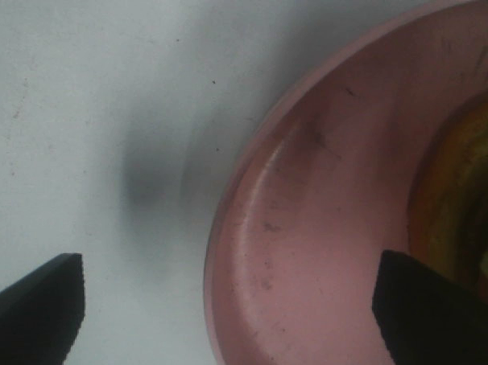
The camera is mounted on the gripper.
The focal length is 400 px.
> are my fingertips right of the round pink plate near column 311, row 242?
nope
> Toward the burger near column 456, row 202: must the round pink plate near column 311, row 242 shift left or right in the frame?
right
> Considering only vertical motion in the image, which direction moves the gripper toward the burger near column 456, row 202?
up
